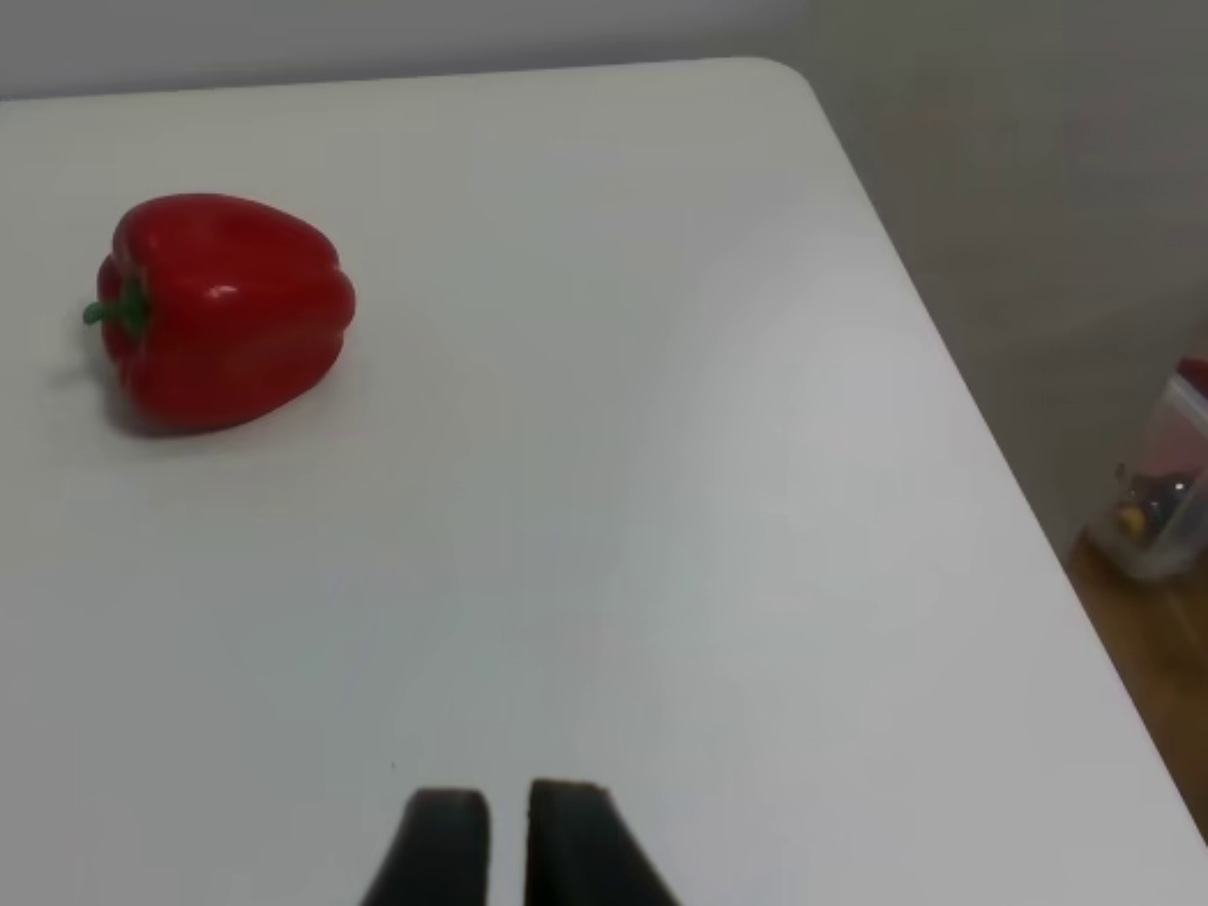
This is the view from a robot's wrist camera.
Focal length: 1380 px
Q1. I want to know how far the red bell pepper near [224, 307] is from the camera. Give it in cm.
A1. Approximately 48.3 centimeters

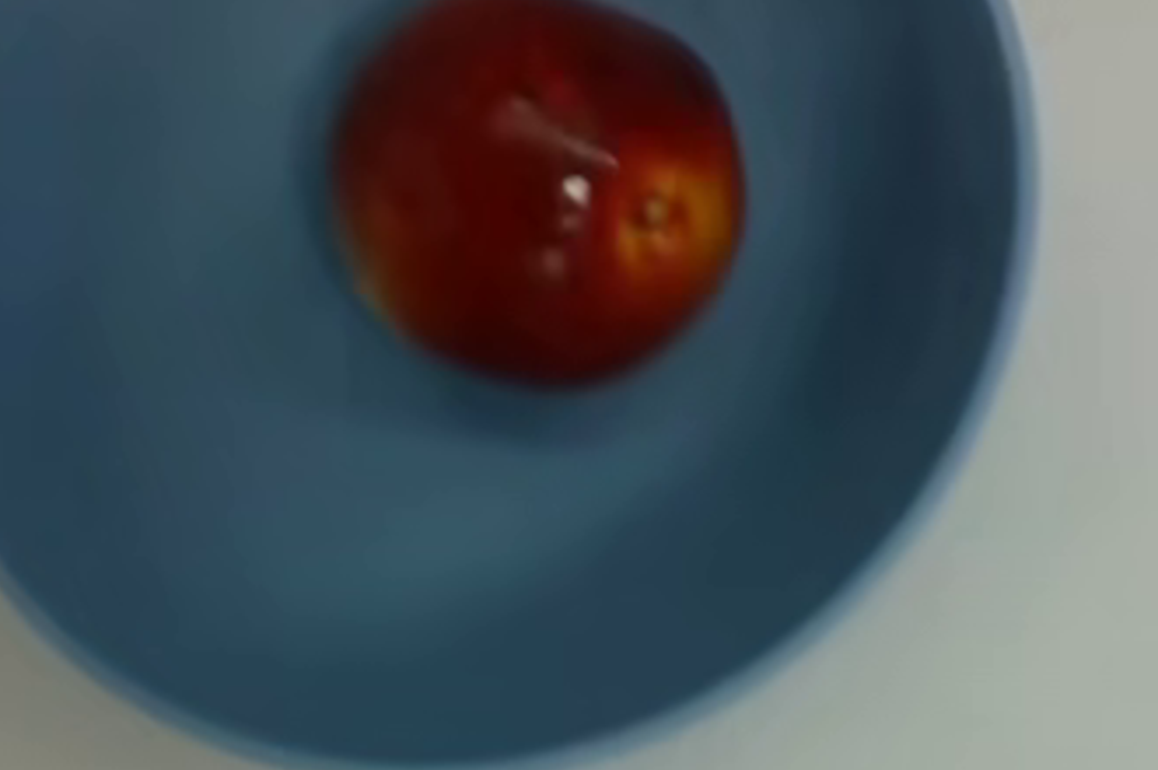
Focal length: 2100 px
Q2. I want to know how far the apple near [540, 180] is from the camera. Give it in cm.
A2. Approximately 37.4 centimeters

